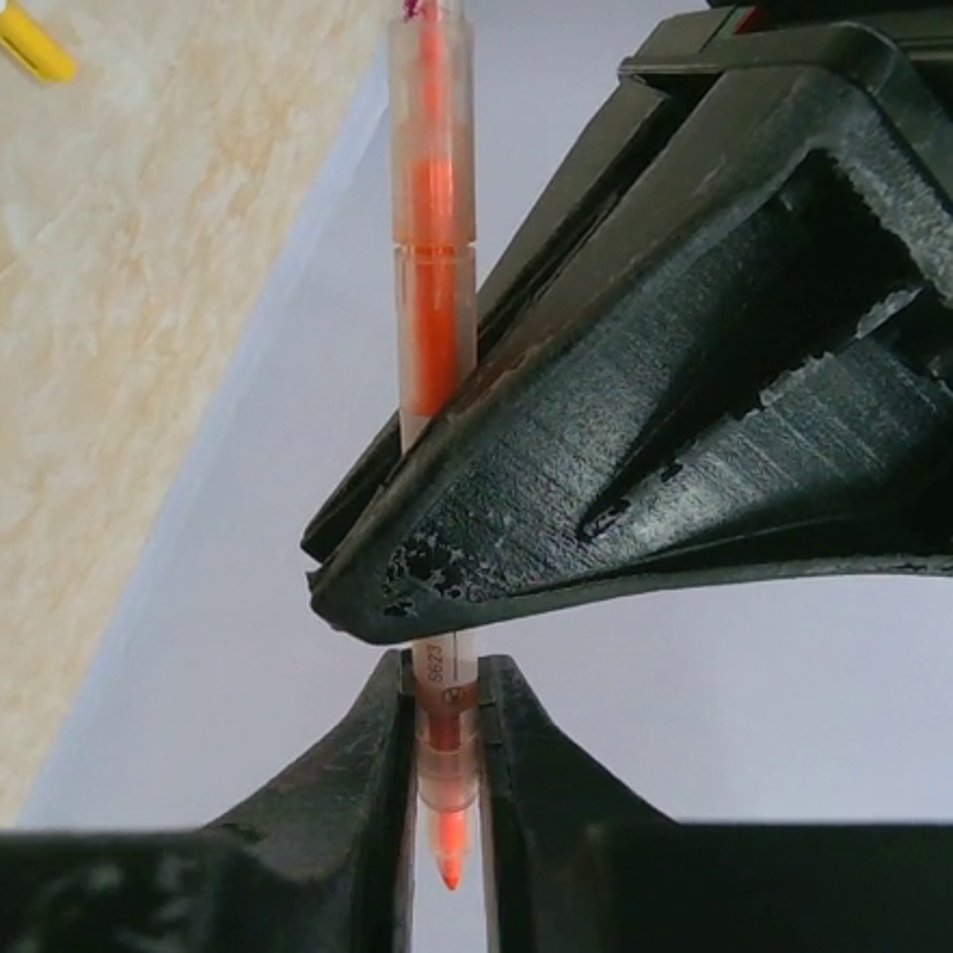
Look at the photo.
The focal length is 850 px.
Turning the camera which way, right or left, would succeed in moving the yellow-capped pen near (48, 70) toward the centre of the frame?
Left.
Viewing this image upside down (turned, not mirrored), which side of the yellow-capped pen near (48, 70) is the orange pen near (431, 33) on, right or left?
Left.
